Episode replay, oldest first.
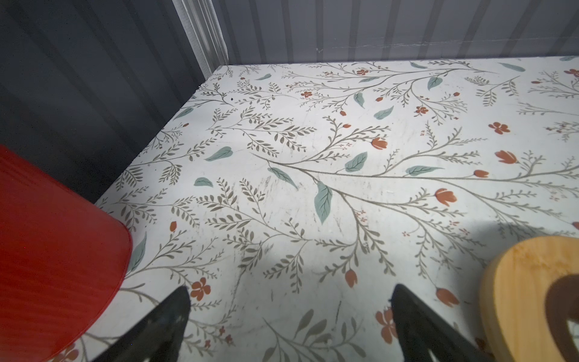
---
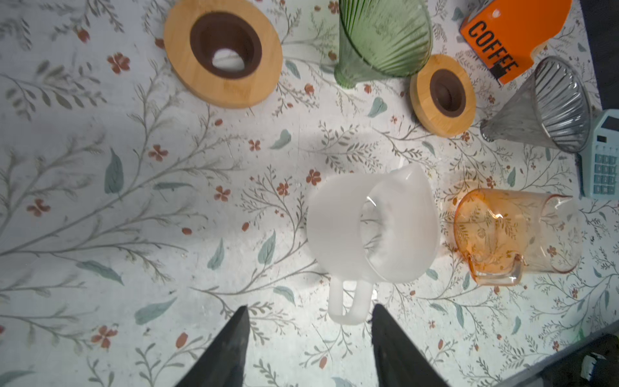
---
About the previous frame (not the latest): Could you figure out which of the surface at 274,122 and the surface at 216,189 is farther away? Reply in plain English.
The surface at 274,122 is more distant.
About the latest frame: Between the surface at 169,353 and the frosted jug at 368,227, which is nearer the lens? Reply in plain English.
It's the surface at 169,353.
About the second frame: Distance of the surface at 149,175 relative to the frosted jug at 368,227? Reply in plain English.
Roughly 222 millimetres in a straight line.
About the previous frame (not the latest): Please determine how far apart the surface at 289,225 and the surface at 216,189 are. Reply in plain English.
They're about 84 millimetres apart.
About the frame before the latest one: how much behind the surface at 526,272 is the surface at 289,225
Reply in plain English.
Approximately 65 millimetres.
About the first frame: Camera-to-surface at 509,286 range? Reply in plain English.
About 102 millimetres.
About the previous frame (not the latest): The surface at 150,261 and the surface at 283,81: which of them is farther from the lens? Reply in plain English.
The surface at 283,81 is further away.
